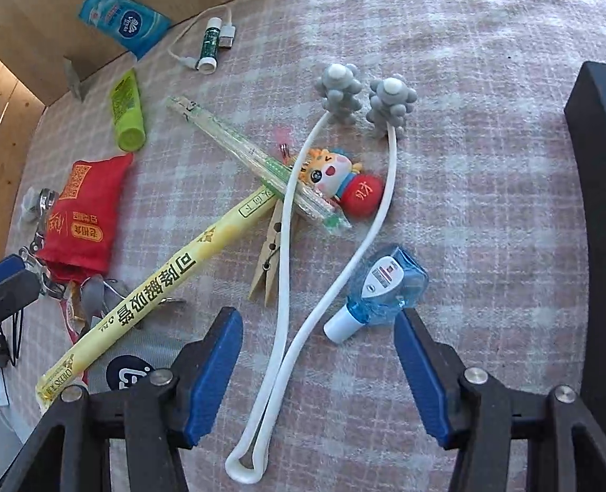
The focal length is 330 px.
Query: how far apart the white massager located at (285, 299) and the spot at pixel (518, 293)
A rough figure will do. Say it as you would aloud.
Result: One hundred seventeen millimetres
Query: From the camera, how far is the white massager located at (285, 299)? A rough figure will do. Say it as you would aloud.
Result: One hundred sixty-five millimetres
Query: Which one is closer up, the spot at pixel (200, 109) or the hand sanitizer bottle located at (382, 286)?
Result: The hand sanitizer bottle located at (382, 286)
Query: Which of the spot at pixel (451, 199) or the spot at pixel (147, 390) is the shorter distance from the camera?
Result: The spot at pixel (147, 390)
Query: Tell me the distance from the viewpoint to the spot at pixel (518, 293). A rough figure will do. Say it as you would aloud.
Result: One hundred twenty-nine millimetres
Query: Tell me the distance between the camera and the spot at pixel (394, 377). A rough figure will do. Say it as you would aloud.
Result: One hundred forty-five millimetres
